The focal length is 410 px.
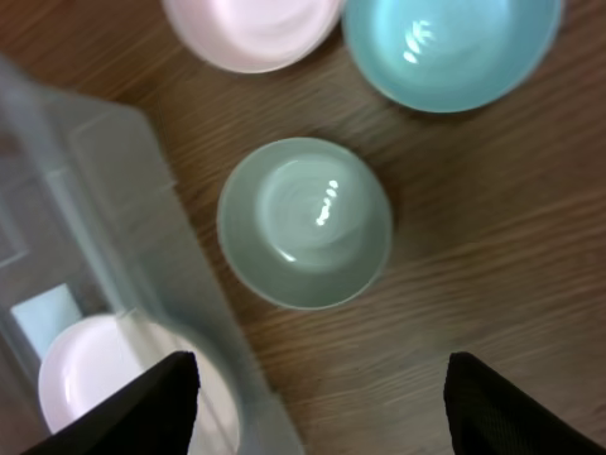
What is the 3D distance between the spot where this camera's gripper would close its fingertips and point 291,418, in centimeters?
31.2

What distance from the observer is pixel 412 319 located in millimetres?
327

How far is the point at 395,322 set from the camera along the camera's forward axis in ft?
1.09

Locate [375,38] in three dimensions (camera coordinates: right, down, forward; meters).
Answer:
(0.050, -0.130, 0.278)

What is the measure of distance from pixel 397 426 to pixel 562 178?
9.49 inches

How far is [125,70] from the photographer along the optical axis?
0.33 m

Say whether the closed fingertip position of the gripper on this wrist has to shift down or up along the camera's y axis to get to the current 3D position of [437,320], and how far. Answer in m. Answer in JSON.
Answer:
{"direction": "down", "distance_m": 0.039}

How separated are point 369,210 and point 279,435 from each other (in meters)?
0.23

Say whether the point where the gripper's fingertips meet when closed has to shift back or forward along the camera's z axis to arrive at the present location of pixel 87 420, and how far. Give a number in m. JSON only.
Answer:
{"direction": "back", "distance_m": 0.030}

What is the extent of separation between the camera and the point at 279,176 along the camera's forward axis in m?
0.32

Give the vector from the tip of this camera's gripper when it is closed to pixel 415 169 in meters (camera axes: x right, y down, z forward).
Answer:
(0.081, -0.077, 0.205)

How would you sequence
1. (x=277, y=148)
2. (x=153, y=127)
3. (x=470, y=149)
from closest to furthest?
(x=470, y=149) → (x=277, y=148) → (x=153, y=127)

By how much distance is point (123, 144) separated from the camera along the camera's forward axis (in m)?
0.33

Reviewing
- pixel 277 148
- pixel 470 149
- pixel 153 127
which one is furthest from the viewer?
pixel 153 127

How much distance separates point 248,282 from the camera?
1.024 feet

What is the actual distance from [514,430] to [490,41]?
27.5 centimetres

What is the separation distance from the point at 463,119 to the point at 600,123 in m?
0.09

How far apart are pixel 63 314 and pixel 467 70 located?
1.335ft

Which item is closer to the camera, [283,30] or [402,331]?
[283,30]

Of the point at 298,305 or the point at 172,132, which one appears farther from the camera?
the point at 172,132

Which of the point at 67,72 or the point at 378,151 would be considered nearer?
the point at 378,151

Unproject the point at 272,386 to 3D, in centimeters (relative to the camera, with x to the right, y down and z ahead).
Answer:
(-2.7, 14.3, 37.0)

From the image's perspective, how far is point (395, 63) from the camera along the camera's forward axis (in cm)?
28.4

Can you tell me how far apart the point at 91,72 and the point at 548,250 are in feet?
1.26

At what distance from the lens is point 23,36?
1.121ft

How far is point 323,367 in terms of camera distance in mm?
354

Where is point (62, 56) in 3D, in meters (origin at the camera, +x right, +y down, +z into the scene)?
(-0.197, -0.140, 0.339)
